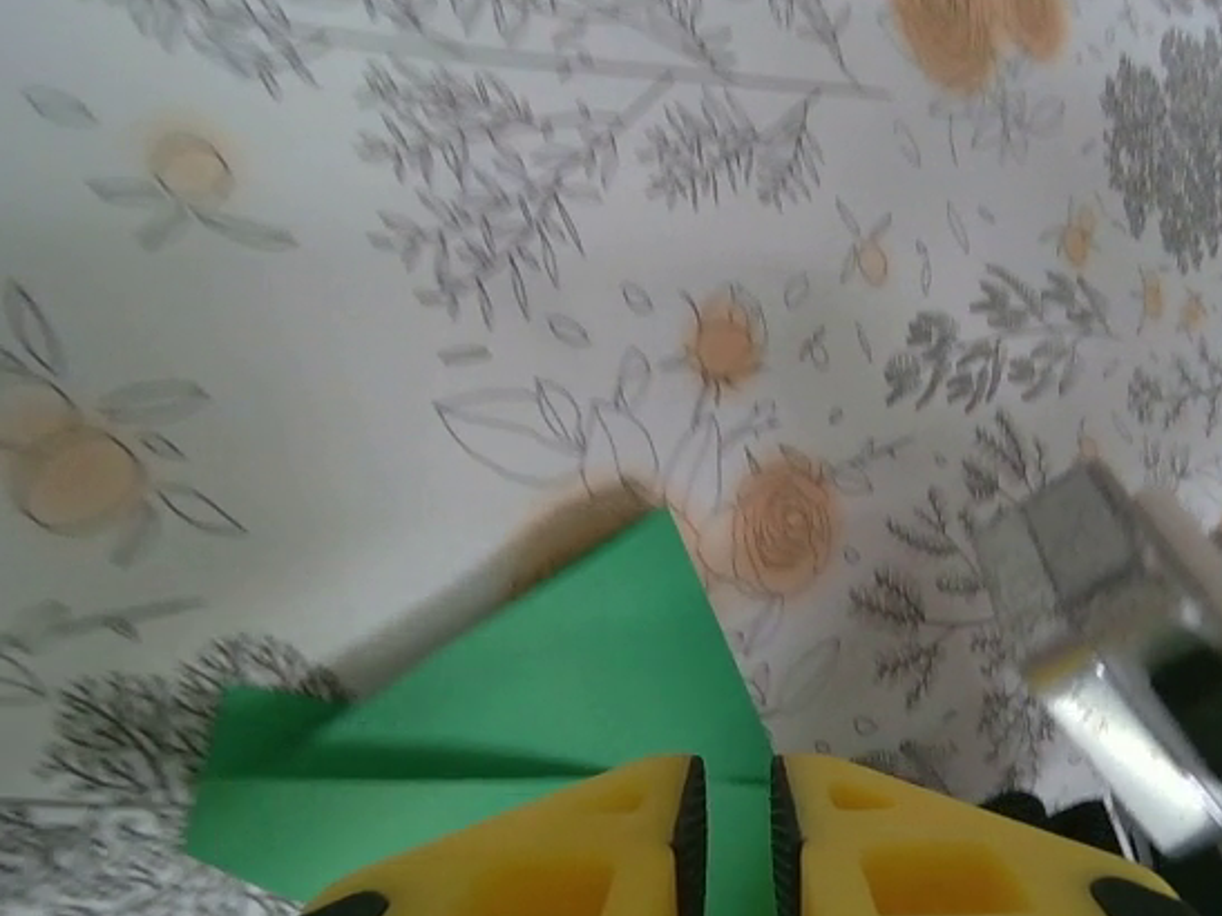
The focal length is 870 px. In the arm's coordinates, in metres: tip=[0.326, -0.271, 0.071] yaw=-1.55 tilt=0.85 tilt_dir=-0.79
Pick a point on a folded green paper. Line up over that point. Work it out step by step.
Folded green paper: at (539, 675)
Spot straight below the gripper: (525, 724)
Gap right in the image ≈ 0.002 m
Gap up in the image ≈ 0.007 m
Image right, in the arm's axes = (cos(yaw), sin(yaw)) = (cos(-1.55), sin(-1.55)) = (0.021, -1.000)
Image up, in the arm's axes = (-sin(yaw), cos(yaw)) = (1.000, 0.021)
Move = gap right * image right + gap up * image up = 0.002 * (0.021, -1.000) + 0.007 * (1.000, 0.021) = (0.007, -0.002) m
Goal = tip + move = (0.326, -0.271) + (0.007, -0.002) = (0.333, -0.273) m
Distance to move = sqrt(0.007^2 + (-0.002)^2) = 0.007 m
Lined up before moving (within 0.02 m)? 0.007 < 0.02, so yes
